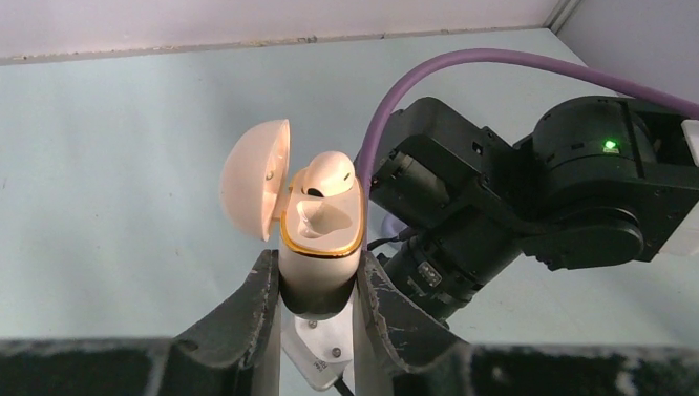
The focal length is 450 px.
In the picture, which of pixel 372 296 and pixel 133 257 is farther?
pixel 133 257

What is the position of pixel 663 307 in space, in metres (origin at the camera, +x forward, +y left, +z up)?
(0.557, -0.379, -0.132)

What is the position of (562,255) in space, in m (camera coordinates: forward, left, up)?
(0.242, -0.112, -0.031)

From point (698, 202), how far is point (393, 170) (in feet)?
0.471

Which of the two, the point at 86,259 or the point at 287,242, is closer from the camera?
the point at 287,242

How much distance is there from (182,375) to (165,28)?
643 mm

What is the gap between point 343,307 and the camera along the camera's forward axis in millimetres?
95

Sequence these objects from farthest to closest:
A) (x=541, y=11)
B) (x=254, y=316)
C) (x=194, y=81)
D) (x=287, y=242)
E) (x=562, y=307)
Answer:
(x=541, y=11) → (x=194, y=81) → (x=562, y=307) → (x=287, y=242) → (x=254, y=316)

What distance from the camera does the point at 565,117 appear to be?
25.6 centimetres

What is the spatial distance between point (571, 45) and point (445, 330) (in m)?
1.027

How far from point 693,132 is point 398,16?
1.952 feet

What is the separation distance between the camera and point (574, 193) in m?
0.227

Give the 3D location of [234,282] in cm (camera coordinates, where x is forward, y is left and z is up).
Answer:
(42.1, 10.9, -7.9)

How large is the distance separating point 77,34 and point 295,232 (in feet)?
1.868

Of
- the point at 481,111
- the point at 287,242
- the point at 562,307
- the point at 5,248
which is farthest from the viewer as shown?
the point at 481,111

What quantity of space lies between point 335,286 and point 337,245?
0.011 m

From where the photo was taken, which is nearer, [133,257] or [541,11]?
[133,257]

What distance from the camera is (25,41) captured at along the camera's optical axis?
51.7cm

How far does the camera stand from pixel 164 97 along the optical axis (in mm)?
535

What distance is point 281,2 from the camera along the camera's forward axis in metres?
0.634

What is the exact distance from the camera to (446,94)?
69.8 centimetres

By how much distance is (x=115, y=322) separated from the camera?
37.0 centimetres

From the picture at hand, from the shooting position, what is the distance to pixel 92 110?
0.494 m
